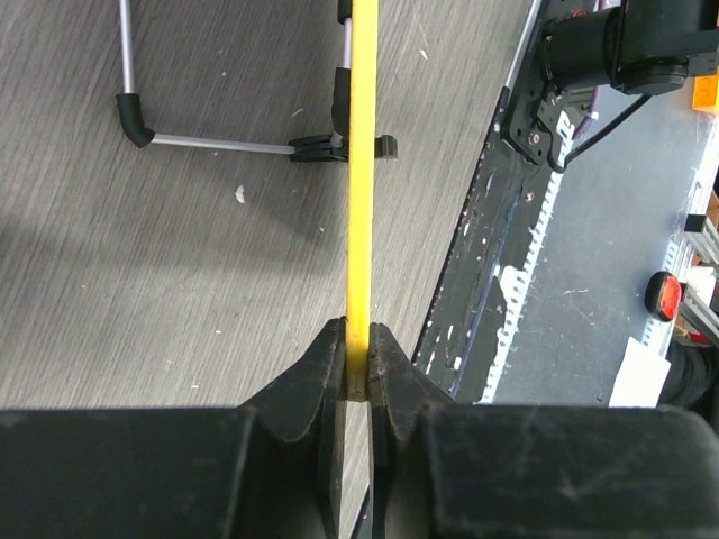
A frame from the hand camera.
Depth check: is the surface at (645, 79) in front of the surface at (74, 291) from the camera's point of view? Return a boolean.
False
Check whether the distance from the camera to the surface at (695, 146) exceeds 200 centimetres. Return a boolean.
False
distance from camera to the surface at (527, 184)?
47.3 centimetres
